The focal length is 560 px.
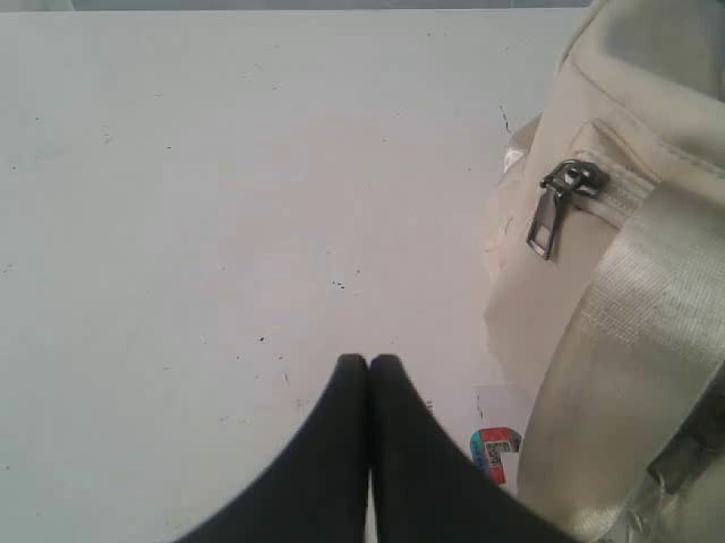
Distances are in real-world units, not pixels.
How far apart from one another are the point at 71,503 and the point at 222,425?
0.063 metres

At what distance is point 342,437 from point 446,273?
234mm

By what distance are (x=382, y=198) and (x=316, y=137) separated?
0.315ft

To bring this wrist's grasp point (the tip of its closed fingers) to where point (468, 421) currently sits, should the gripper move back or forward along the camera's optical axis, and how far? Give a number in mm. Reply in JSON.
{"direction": "forward", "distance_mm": 121}

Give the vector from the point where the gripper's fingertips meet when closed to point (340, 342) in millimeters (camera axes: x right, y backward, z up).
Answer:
(-12, -160, -16)

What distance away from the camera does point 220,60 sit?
55.2 centimetres

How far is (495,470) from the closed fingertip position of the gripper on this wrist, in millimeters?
131

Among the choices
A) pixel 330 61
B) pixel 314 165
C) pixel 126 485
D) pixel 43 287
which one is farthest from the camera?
pixel 330 61

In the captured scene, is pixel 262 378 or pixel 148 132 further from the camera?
pixel 148 132

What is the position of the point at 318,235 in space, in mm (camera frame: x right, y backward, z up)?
(-26, -344, 6)

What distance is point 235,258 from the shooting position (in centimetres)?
33.0

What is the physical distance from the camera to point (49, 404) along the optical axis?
0.839ft

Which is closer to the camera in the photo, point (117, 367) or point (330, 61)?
point (117, 367)

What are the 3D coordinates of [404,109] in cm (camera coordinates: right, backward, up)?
(3.7, -46.7, 11.5)

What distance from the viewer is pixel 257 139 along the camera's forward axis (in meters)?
0.434

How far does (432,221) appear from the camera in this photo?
0.347 m

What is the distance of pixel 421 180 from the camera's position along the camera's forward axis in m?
0.386

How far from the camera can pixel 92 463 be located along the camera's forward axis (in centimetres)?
23.4

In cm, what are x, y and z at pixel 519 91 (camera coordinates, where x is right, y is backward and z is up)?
(13.9, -49.1, 13.6)

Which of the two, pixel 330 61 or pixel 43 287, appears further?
pixel 330 61

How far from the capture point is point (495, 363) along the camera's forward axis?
266mm

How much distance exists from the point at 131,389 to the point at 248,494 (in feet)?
0.711

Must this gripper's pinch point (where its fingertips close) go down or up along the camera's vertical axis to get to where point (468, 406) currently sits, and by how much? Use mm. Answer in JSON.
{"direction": "down", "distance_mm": 39}

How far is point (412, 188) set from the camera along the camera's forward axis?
37.9 cm

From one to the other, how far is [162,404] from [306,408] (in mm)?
66

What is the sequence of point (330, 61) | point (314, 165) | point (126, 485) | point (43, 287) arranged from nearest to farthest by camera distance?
point (126, 485), point (43, 287), point (314, 165), point (330, 61)

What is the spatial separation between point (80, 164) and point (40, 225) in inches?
2.85
